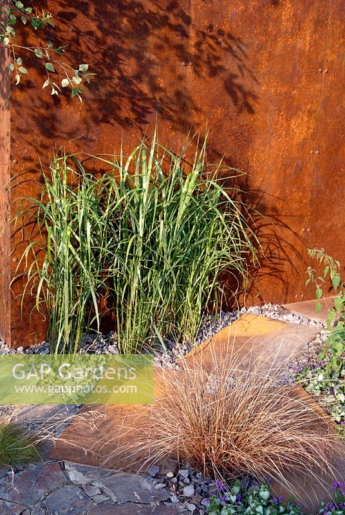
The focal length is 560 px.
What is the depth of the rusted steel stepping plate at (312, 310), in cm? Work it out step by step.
Endpoints: (282, 306), (336, 296)
Physical span ≈ 39.1 cm
Span in pixels = √((336 - 282)² + (306 - 296)²) = 55 px
Distance = focal length × physical span / span in pixels = 560 × 39.1 / 55 = 398.1 cm
